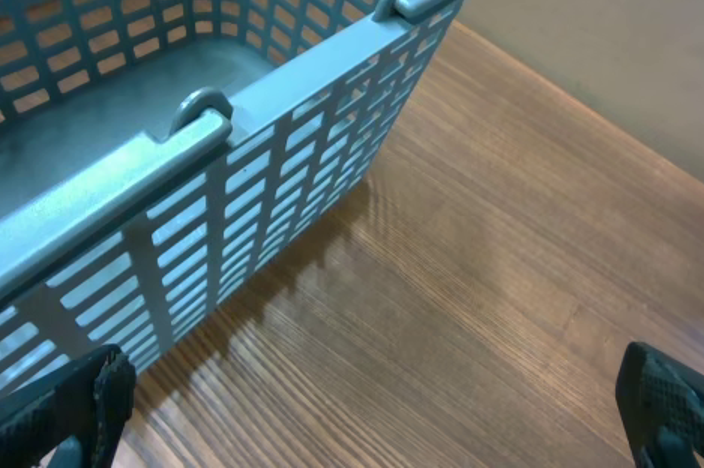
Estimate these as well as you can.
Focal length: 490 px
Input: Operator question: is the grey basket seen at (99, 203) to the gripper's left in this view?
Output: yes
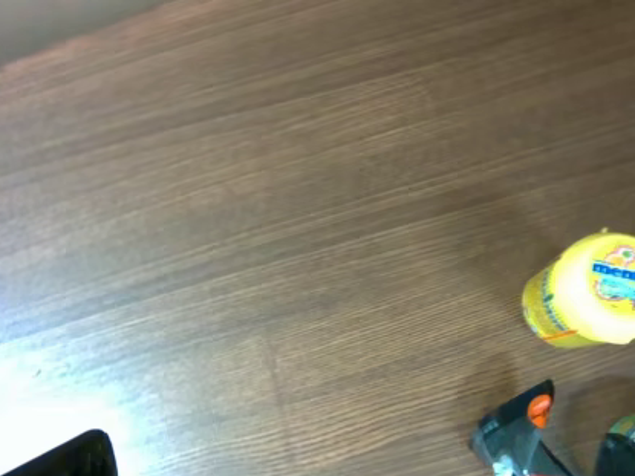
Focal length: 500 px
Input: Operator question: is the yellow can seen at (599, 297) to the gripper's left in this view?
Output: no
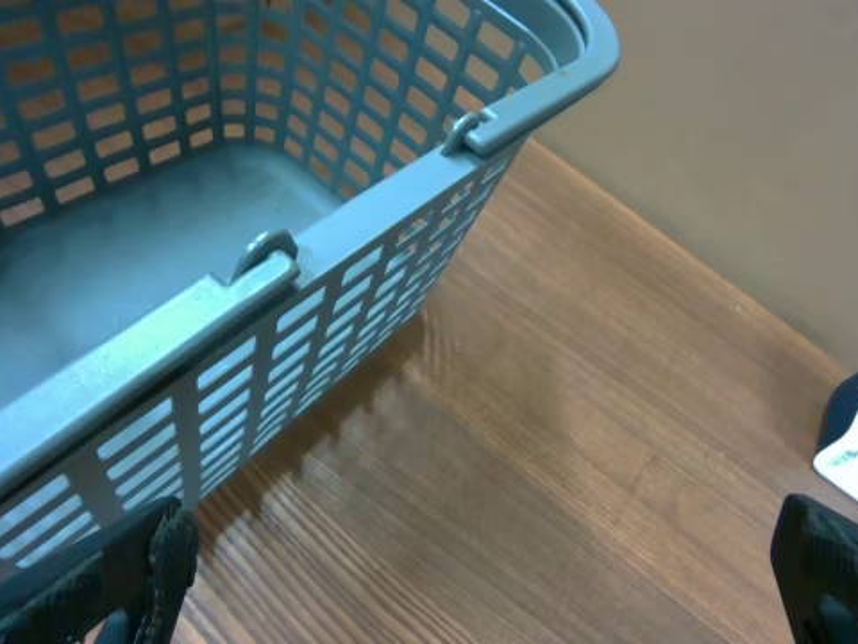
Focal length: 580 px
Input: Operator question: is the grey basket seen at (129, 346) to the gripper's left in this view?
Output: yes
